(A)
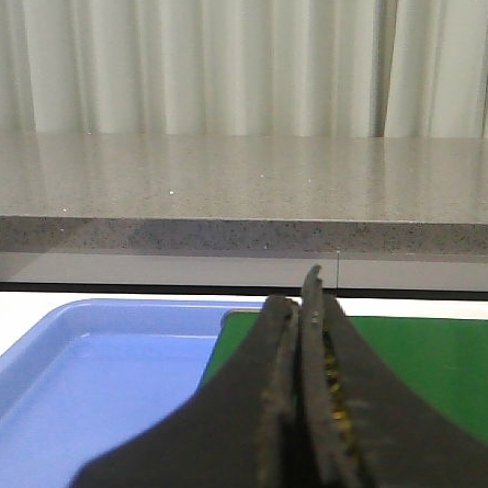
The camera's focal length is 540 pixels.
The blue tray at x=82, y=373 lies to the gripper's left.
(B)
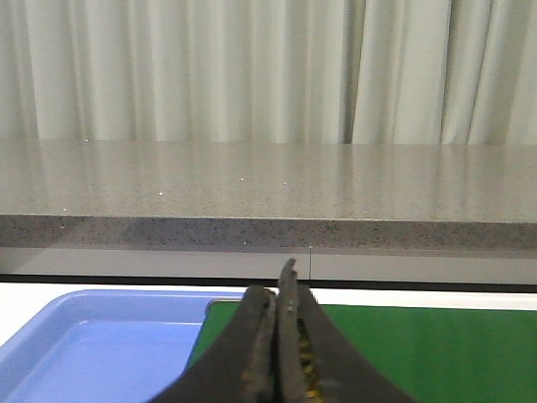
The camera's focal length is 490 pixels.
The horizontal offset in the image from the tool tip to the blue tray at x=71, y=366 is 183 millimeters left.
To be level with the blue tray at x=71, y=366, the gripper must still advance 270 millimeters.
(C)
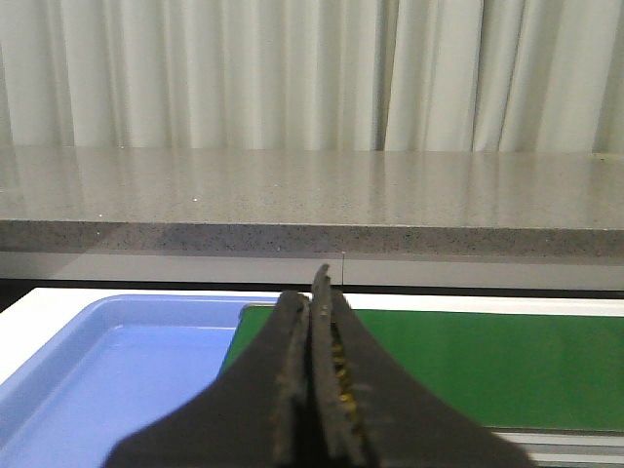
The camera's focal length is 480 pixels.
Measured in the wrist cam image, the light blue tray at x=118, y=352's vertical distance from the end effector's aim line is 220 millimeters down.
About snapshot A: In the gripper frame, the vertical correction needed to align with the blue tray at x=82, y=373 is 219 millimeters down.
